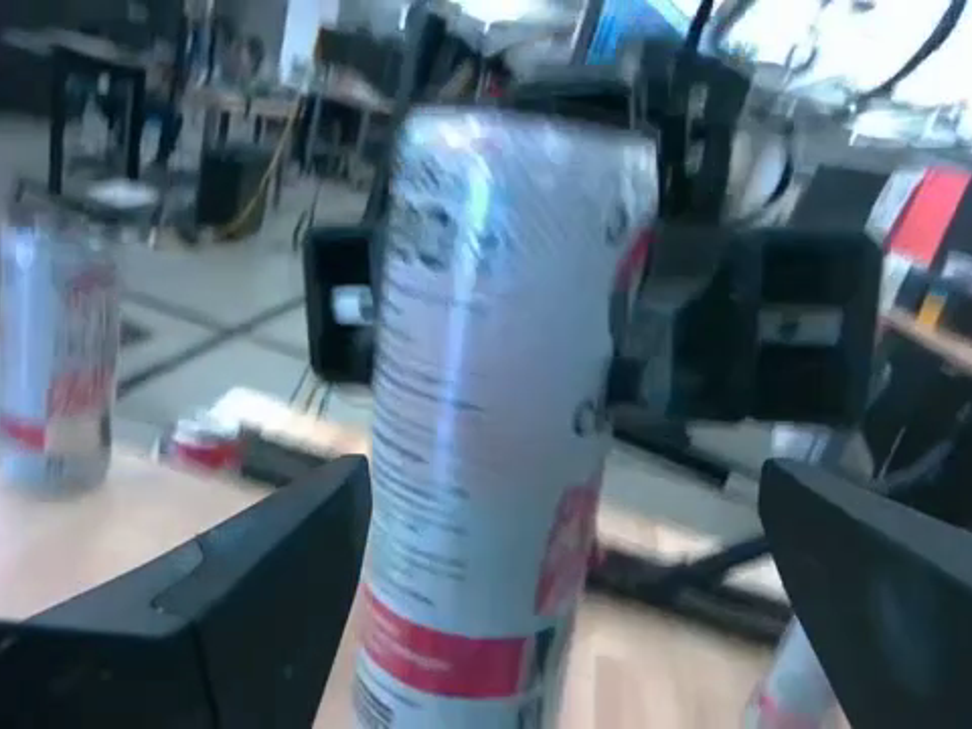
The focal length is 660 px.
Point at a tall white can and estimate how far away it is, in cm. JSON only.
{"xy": [523, 191], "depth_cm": 12.7}
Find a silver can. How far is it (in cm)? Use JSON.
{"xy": [59, 274], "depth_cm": 33.5}
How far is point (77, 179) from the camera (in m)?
3.976
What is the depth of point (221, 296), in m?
3.348
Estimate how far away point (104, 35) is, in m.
3.628
